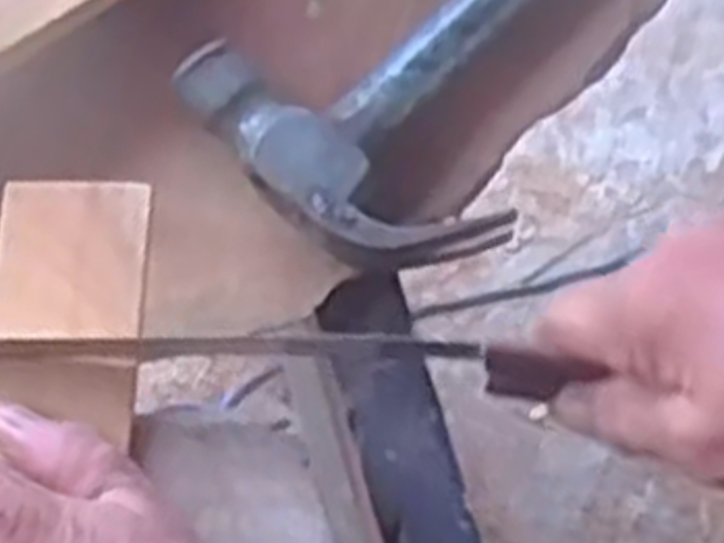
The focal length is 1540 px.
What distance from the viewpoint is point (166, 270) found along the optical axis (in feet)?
1.739

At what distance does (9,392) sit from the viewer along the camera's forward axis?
0.446 metres

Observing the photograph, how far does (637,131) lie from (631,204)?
0.065 metres

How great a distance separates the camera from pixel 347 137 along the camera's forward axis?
51.9 centimetres

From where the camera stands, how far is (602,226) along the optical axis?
50.33 inches

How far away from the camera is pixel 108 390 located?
0.448 metres

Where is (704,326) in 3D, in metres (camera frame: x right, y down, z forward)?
(0.084, 0.013, 0.382)

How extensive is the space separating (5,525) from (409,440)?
0.168 meters

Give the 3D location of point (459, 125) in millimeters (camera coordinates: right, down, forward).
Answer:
(34, -51, 537)

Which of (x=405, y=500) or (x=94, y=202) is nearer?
(x=94, y=202)

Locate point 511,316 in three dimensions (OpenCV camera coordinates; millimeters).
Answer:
(122, 36, 1270)

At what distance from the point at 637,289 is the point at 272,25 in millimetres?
215

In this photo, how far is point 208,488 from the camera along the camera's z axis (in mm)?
446

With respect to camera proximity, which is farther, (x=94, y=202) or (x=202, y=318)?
(x=202, y=318)

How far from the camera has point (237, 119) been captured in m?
0.526

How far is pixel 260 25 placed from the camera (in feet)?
1.821

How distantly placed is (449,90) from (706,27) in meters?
0.857

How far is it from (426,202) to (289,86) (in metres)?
0.070

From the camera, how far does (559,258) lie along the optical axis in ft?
4.159

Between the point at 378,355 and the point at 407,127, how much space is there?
0.079 m
